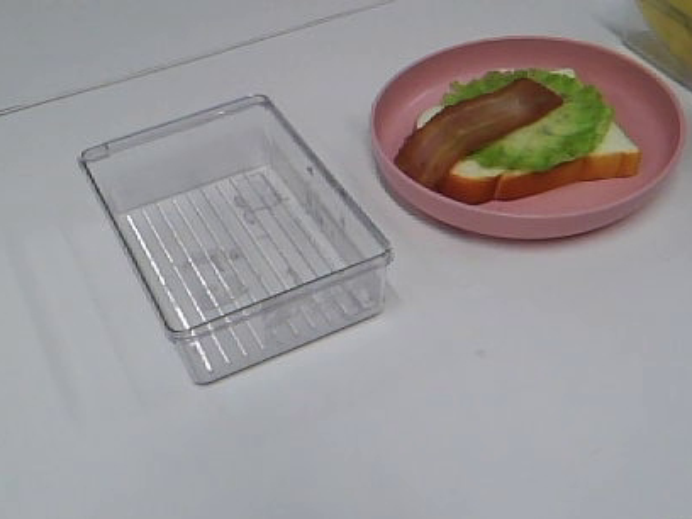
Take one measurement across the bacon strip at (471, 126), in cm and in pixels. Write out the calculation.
Real size ≈ 11.5 cm
Edge pixels: (404, 170), (538, 83)
Size in the image = √((538 - 404)² + (170 - 83)²) = 160 px
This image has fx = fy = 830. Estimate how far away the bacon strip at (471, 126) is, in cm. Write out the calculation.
Depth = focal length × real size / size in the image = 830 × 11.5 / 160 = 59.7 cm
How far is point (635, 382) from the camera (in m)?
0.46
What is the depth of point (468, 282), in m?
0.51
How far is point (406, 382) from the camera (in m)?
0.46
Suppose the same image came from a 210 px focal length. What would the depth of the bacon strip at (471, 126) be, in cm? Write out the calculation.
Depth = focal length × real size / size in the image = 210 × 11.5 / 160 = 15.1 cm
